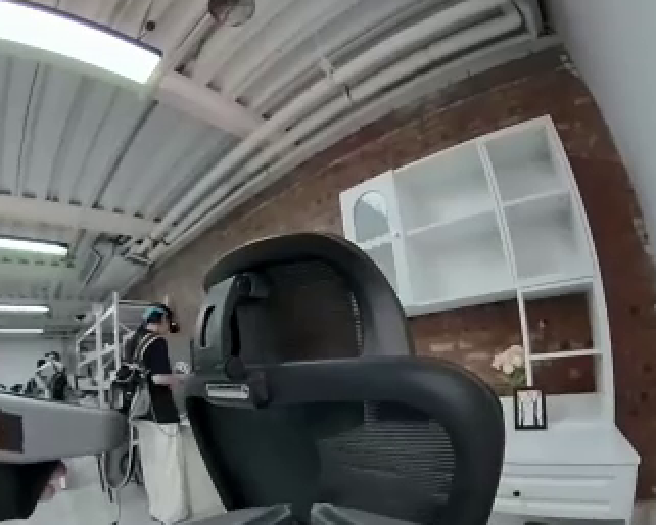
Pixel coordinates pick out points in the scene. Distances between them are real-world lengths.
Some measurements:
Q: Measure the straight-line distance from the spot at [571, 407] to the spot at [428, 307].
A: Just about 0.71 m.
Q: Tell me which of the spot at [25, 262] and the spot at [428, 307] is more distant from the lens.
A: the spot at [25, 262]
Q: Kindly provide the distance between the spot at [178, 419] and the spot at [113, 517].
A: About 0.92 m apart.
